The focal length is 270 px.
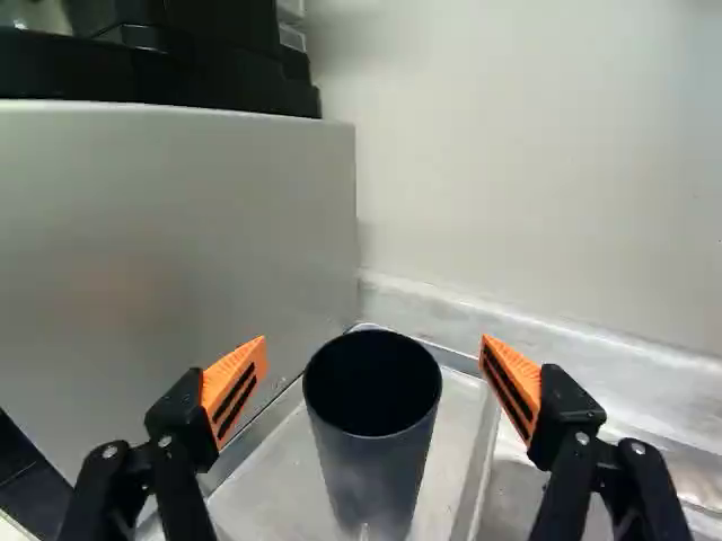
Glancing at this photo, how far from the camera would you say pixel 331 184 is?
1.028ft

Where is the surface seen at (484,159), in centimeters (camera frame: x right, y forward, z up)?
(14.2, 33.6, 15.2)

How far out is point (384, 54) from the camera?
343 millimetres

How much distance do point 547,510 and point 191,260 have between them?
0.236 m

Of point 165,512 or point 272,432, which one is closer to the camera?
point 165,512

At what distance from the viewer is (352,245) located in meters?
0.386

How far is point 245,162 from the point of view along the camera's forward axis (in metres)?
0.216

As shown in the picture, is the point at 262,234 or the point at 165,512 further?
the point at 262,234

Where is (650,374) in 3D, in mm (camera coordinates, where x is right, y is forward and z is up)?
(333, 312, -112)

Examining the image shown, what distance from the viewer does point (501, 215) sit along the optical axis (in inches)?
13.82

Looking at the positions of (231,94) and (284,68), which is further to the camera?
(284,68)

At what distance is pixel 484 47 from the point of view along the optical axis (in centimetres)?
29.3

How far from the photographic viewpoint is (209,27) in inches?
7.76

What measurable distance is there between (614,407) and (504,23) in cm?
47.1

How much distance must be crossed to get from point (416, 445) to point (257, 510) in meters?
0.202

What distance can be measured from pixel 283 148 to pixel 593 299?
39.9 cm

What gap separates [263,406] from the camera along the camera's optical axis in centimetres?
30.3

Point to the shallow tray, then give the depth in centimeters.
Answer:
[266,486], 26.4 centimeters
